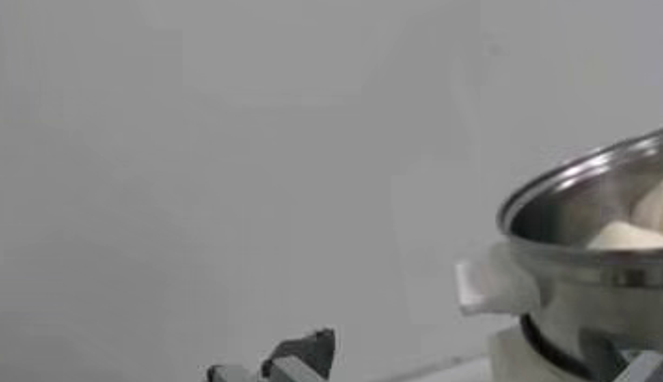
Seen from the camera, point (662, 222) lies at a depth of 38.3 cm.
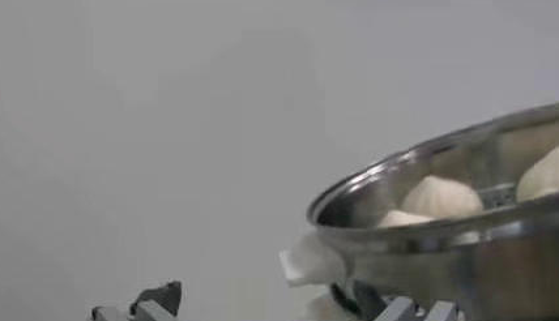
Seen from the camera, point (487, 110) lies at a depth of 70.7 cm.
